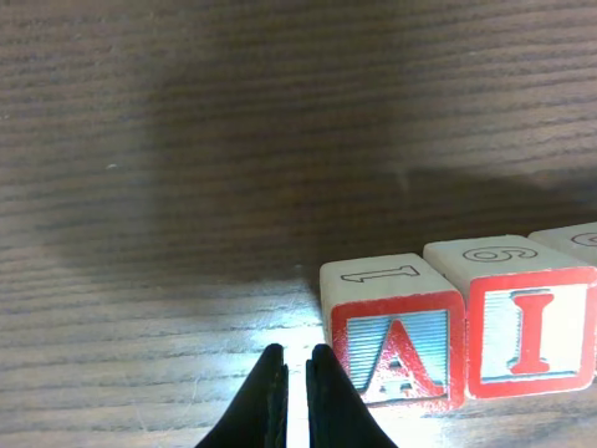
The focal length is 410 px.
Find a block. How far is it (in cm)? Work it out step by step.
Position in the image: (392, 304)
Edge pixels: (327, 333), (464, 333)
Apparent size = 464 - 327 = 137 px
Actual size: about 3.0 cm
Depth = focal length * actual size / apparent size = 410 * 3.0 / 137 = 9.0 cm
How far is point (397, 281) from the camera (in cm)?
9.6
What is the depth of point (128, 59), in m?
0.105
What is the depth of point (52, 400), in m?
0.124
